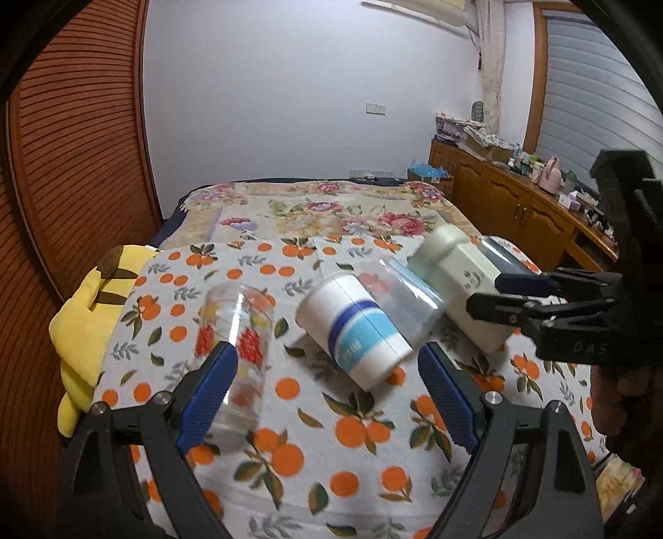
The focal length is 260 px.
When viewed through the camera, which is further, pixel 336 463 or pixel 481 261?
pixel 481 261

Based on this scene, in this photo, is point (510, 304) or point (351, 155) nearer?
point (510, 304)

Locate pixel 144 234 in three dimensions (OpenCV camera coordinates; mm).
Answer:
(-793, -174, 868)

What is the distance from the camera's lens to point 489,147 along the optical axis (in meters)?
1.362

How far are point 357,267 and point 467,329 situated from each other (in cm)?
16.2

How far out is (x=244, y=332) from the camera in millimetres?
174

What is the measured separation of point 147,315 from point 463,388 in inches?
11.84

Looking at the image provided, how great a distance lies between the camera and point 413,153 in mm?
2067

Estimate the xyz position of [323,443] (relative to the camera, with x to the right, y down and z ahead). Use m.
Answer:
(-0.005, 0.127, 0.163)

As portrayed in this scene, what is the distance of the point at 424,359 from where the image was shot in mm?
106

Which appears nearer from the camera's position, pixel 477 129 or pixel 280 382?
pixel 280 382

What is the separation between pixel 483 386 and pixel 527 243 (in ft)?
4.797

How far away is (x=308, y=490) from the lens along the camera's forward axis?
0.432 feet

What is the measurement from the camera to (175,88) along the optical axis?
1.276m

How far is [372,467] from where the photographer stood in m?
0.148

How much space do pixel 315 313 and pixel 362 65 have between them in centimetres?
213.3

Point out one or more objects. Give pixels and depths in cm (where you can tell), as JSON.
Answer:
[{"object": "cream bottle", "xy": [460, 282], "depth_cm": 22.6}, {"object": "orange-print cloth", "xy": [290, 456], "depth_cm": 15.2}, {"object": "flowered glass", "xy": [238, 328]}, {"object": "dark blue cup", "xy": [502, 253], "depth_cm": 28.4}, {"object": "yellow plush toy", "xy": [87, 324]}, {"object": "clear plastic cup", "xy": [398, 299]}]

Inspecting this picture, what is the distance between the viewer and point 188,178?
179.7 cm
